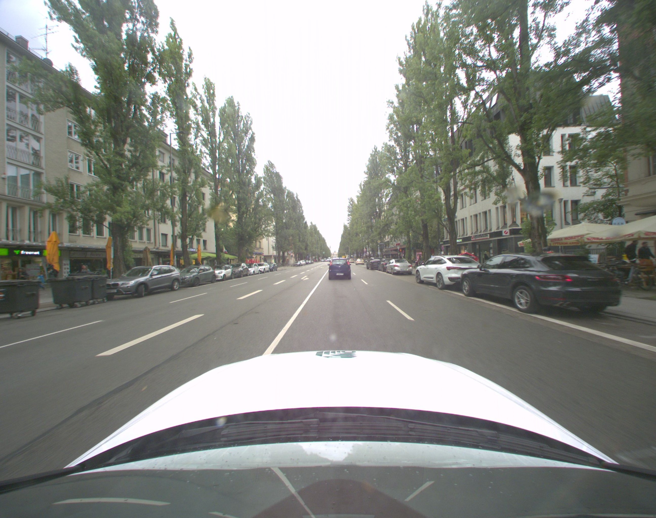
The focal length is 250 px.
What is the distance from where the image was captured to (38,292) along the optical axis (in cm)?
895

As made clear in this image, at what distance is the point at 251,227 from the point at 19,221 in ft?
78.2

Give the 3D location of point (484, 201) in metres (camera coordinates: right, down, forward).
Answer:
(17.88, -6.54, 29.00)

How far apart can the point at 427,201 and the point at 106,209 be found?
82.1 ft

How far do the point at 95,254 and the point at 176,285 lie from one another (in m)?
15.0

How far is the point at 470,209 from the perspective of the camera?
3188 centimetres

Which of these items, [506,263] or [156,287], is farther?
[156,287]

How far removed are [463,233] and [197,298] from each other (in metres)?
34.0

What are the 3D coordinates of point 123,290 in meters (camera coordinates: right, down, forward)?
(-10.52, 1.63, 12.35)

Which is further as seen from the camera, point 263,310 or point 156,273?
point 156,273

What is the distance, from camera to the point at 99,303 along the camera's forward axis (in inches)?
453

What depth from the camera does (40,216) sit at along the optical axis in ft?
64.5

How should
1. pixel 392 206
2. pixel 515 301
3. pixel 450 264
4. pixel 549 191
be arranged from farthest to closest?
1. pixel 392 206
2. pixel 549 191
3. pixel 450 264
4. pixel 515 301

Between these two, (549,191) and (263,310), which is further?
(549,191)

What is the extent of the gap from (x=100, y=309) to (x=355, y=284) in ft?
37.0

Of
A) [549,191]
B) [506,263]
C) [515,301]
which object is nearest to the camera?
[515,301]

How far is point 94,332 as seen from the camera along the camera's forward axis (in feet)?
19.3

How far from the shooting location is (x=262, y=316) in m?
6.61

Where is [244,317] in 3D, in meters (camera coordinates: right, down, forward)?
(-2.32, 1.57, 6.46)

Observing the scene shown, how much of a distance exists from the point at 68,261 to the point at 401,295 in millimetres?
28071

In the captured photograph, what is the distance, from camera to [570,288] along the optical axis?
18.7ft

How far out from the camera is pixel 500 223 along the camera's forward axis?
2657 centimetres

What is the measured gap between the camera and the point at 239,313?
7.07m
